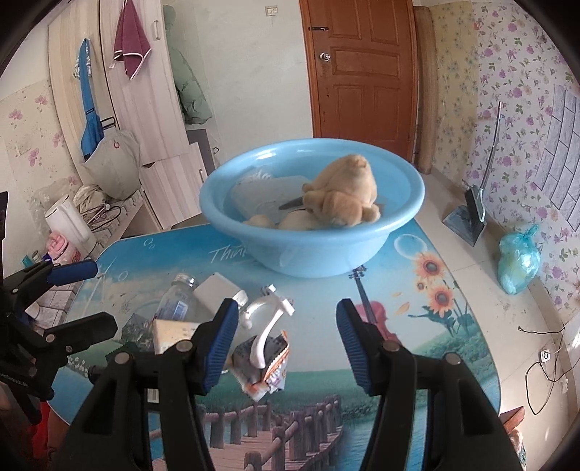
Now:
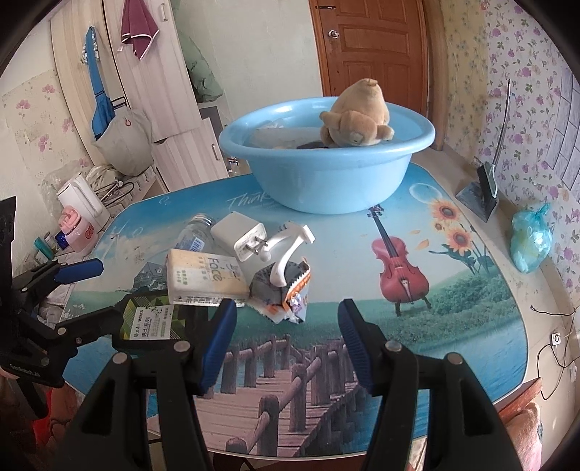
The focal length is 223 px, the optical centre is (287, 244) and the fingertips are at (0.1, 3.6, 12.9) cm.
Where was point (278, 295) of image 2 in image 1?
[258, 374]
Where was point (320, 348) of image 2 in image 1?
[298, 413]
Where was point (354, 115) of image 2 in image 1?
[338, 198]
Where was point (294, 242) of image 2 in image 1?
[274, 315]
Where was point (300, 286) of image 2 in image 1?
[278, 363]
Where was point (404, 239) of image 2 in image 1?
[384, 303]
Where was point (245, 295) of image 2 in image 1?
[228, 365]
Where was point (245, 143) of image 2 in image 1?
[226, 201]
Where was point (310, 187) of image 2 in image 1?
[291, 258]
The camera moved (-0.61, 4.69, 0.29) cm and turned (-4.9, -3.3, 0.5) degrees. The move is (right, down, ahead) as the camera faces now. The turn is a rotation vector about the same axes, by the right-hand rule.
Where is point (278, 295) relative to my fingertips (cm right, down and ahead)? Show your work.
Same point in image 1: (258, 374)
Lens distortion: too large to triangulate
Depth: about 14.4 cm
Right of the camera = (x - centre x) * depth / focal length = (278 - 287) * 14.4 / 223 = -0.6 cm
Down from the camera = (y - centre y) * depth / focal length = (295 - 244) * 14.4 / 223 = 3.3 cm
From the fingertips = (right, down, depth) - fingertips = (-0.6, 3.3, 14.4) - (0.1, 3.6, 12.9) = (-0.7, -0.3, 1.5) cm
Between the fingers? no
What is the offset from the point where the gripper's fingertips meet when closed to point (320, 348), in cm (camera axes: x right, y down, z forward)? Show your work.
Same point in image 1: (298, 413)
Lens distortion: too large to triangulate
Depth: about 14.5 cm
Right of the camera: about 2.4 cm
Down from the camera: about 7.3 cm
From the fingertips = (right, down, depth) - fingertips = (2.4, 7.3, 14.5) - (0.1, 3.6, 12.9) = (2.3, 3.7, 1.6) cm
Between the fingers? no
